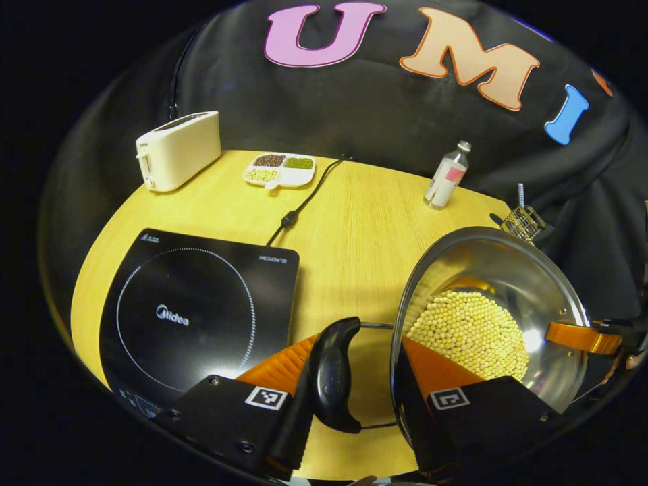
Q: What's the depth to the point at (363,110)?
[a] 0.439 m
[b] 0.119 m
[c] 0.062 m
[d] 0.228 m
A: [a] 0.439 m
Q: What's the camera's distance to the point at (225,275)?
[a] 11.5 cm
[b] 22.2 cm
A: [b] 22.2 cm
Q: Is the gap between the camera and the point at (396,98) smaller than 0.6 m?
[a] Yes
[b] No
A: [a] Yes
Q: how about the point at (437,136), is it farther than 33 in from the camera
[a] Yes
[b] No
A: [b] No
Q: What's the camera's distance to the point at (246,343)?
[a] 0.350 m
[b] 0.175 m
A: [b] 0.175 m
